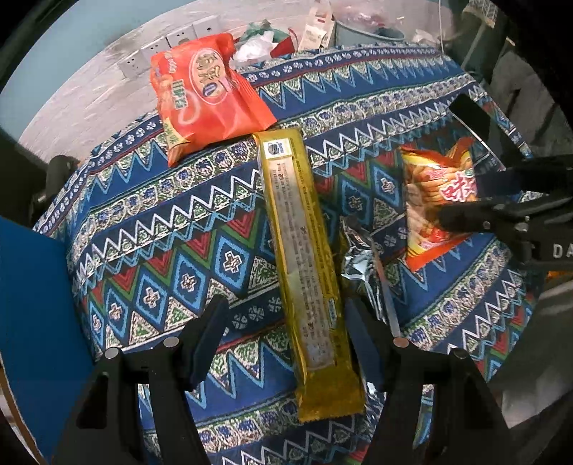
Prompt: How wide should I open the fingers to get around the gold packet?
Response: I'd estimate 3.3 cm.

